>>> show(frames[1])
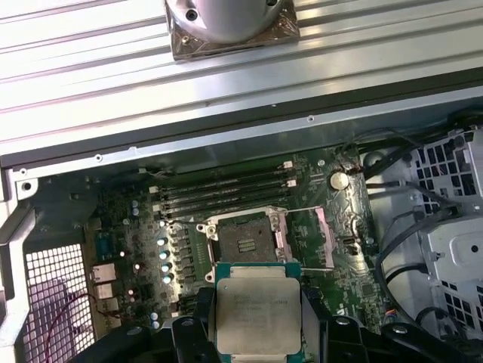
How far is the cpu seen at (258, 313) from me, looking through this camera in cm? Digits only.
15.4
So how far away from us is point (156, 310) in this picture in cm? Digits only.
32.7
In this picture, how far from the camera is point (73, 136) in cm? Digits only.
36.6
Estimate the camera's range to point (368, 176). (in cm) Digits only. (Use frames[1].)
34.5
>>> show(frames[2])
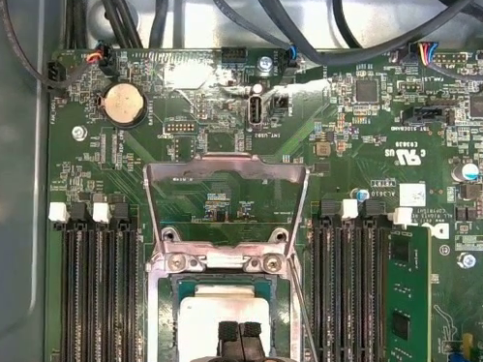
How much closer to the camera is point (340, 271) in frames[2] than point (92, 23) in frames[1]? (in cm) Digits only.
18.9
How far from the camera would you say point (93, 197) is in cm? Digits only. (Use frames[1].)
29.0
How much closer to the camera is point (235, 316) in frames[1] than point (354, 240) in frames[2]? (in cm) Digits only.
3.7
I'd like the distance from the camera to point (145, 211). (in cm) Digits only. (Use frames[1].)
33.6
